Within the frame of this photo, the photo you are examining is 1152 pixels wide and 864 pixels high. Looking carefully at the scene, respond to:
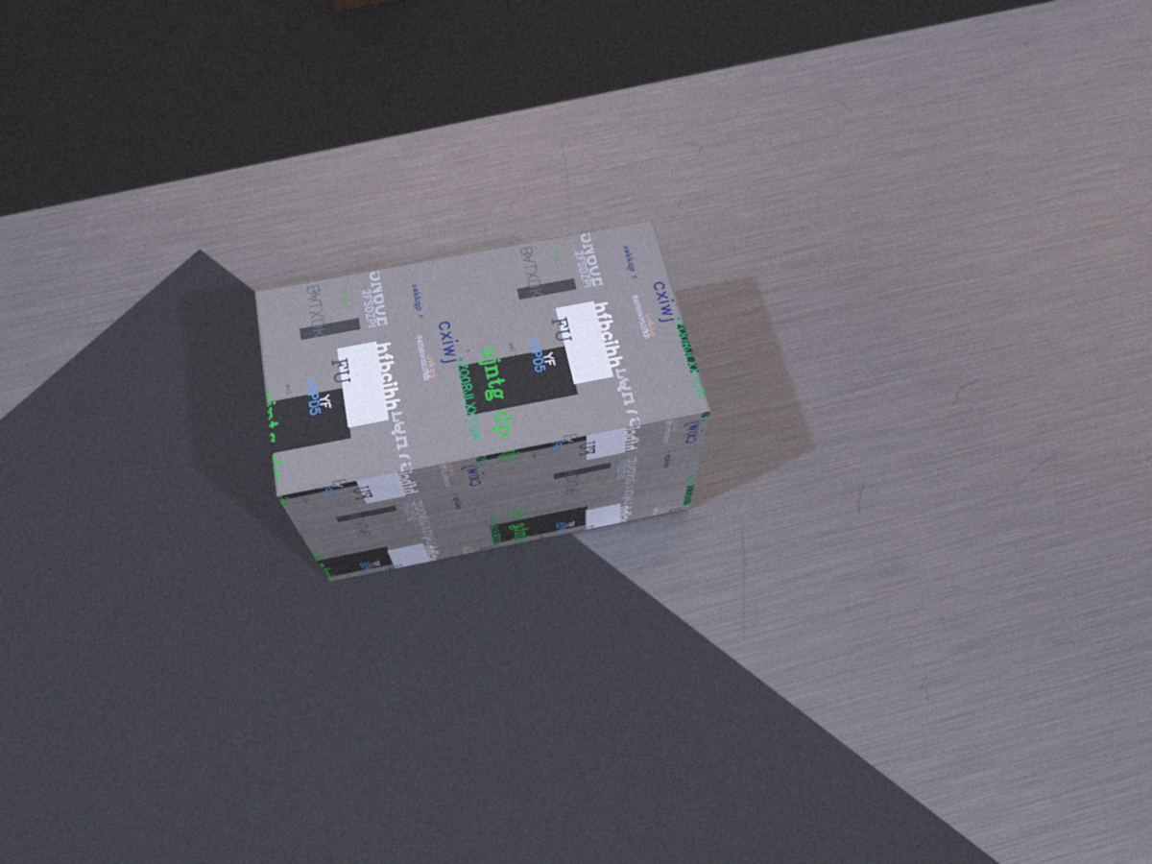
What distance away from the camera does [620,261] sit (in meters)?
0.345

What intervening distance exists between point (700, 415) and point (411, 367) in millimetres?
85

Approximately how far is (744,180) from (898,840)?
251 millimetres

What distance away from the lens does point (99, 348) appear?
0.418 metres

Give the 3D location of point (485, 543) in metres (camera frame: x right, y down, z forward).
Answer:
(-0.030, 0.037, 0.377)

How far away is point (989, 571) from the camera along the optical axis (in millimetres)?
379

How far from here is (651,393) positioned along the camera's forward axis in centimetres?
32.5

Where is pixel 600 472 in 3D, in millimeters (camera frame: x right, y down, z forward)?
(7, 12, 345)

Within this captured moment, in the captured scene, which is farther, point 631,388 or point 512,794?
point 512,794

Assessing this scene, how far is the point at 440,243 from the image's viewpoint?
0.440 m

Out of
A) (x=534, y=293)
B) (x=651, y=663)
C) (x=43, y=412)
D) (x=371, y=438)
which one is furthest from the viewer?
(x=43, y=412)

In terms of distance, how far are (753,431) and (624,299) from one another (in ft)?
0.294

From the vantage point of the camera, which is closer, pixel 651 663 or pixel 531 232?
pixel 651 663

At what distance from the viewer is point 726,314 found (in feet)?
1.394

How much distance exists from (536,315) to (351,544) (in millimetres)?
92

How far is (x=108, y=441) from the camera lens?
0.402m

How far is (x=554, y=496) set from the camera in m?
0.354

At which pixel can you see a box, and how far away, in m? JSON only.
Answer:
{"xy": [481, 399], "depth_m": 0.324}
